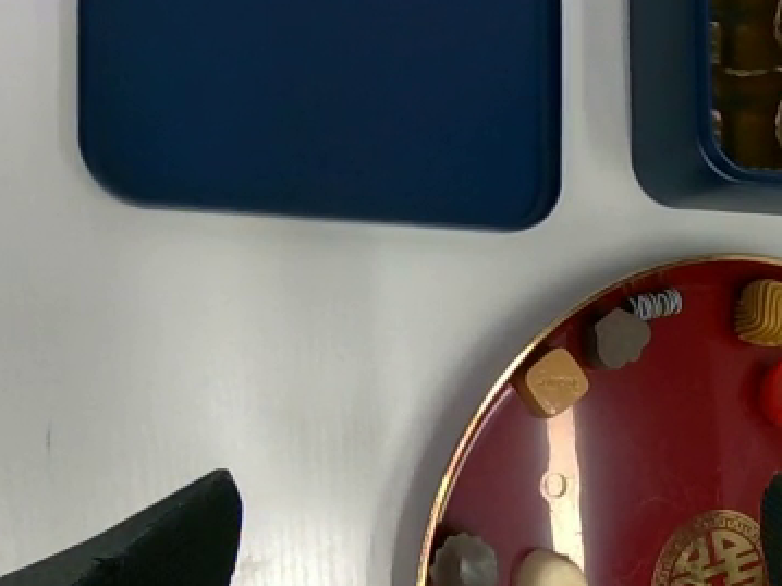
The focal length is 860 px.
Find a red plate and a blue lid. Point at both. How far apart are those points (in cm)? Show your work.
Red plate: pixel (643, 480), depth ≈ 38.5 cm
Blue lid: pixel (314, 40), depth ≈ 33.9 cm
Gap across the image ≈ 22.6 cm
Depth gap = 38.5 - 33.9 = 4.6 cm
Total distance = sqrt(gap across the image^2 + depth gap^2) = sqrt(22.6^2 + 4.6^2) = 23.1 cm
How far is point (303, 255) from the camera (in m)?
0.337
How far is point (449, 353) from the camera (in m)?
0.357
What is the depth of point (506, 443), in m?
0.361
